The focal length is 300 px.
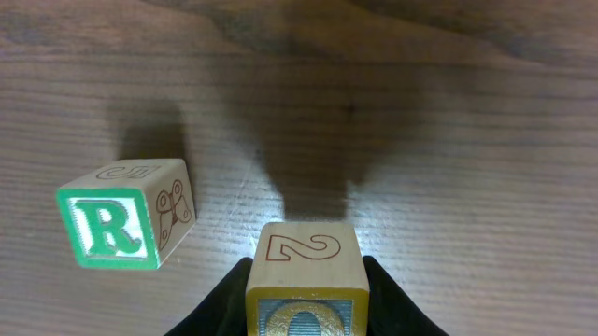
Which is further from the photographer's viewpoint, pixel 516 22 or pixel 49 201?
pixel 49 201

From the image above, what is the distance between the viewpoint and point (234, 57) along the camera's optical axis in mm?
106

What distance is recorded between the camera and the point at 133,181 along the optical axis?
9.7 centimetres

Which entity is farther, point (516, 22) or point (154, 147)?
point (154, 147)

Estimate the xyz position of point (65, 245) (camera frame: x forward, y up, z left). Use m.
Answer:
(0.139, -0.036, 0.109)

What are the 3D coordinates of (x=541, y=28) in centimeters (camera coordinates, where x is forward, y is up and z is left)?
(9.5, 4.4, -7.6)

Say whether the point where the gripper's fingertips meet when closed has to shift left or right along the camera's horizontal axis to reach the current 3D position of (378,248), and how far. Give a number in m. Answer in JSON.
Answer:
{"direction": "right", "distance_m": 0.033}

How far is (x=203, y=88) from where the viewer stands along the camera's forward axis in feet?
0.361

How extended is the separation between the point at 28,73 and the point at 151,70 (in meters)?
0.049

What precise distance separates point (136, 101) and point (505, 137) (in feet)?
0.444

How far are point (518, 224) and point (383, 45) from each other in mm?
86

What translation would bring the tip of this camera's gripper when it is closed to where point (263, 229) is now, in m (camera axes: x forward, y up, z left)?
(-0.001, 0.015, 0.011)

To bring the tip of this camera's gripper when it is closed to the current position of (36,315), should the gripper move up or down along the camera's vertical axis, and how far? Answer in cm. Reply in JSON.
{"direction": "down", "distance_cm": 4.3}

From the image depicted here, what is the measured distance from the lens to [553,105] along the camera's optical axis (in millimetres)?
102

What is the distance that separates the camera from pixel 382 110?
4.22 inches

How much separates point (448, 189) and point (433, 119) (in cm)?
2.8

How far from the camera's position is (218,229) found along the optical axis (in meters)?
0.129

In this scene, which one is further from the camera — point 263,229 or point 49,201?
point 49,201

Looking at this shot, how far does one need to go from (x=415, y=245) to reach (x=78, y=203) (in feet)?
0.399

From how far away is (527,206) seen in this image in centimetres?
11.4

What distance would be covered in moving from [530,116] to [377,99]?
53 mm

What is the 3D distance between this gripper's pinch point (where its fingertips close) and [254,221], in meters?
0.038

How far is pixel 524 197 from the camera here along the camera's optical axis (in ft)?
0.370

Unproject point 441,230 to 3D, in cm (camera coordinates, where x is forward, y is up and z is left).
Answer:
(12.0, -2.5, -5.6)

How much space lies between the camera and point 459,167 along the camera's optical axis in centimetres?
11.1
